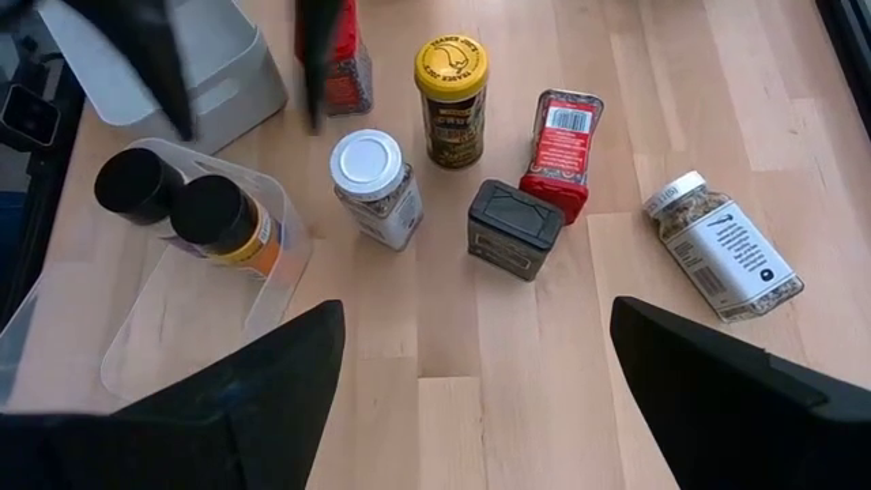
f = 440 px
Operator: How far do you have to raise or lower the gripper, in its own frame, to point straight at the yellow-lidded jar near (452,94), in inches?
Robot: Up: 1.8 in.
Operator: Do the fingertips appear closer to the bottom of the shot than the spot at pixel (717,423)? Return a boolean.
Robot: False.
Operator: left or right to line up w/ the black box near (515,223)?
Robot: Right.
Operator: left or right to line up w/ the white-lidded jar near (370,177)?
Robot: Left.
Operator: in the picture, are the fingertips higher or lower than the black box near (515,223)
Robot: Lower.
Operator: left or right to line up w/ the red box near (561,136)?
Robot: Right.
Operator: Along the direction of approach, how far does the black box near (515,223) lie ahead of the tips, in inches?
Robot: 6.8 in.
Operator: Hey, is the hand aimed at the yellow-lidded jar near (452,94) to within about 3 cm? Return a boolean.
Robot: False
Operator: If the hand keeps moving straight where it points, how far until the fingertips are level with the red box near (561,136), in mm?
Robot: 223 mm.
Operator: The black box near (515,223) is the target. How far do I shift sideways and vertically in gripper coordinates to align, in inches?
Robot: Right: 1.6 in, down: 1.2 in.
